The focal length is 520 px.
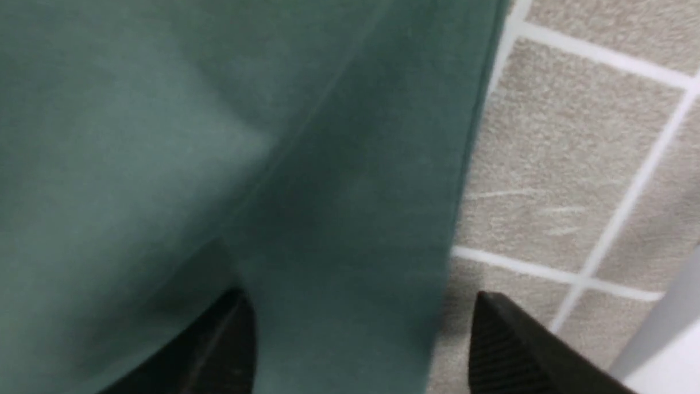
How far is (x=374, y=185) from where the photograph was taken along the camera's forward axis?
4.14 inches

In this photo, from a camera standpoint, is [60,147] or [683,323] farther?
[683,323]

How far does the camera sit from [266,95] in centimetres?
9.6

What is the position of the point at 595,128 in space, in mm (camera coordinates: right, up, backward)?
(50, 14, -106)

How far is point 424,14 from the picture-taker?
0.092 meters

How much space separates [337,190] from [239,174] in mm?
20

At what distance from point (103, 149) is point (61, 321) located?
1.69 inches

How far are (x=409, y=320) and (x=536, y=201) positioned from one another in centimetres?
4.0

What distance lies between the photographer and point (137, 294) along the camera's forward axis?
0.113m

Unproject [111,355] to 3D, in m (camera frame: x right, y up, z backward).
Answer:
(-0.055, -0.037, -0.121)

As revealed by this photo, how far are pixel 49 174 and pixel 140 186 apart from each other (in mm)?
17

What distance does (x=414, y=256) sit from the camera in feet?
0.375

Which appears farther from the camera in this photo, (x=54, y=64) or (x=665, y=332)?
(x=665, y=332)

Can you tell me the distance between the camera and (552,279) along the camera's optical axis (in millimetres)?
122

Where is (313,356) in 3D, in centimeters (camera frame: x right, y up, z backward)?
(-0.9, -3.9, -12.7)

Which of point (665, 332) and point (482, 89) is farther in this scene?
point (665, 332)

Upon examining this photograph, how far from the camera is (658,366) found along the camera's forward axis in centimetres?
16.4

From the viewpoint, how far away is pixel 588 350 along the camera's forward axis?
5.25 inches

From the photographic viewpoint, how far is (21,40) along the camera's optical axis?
89mm

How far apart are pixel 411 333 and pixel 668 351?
9.6 centimetres
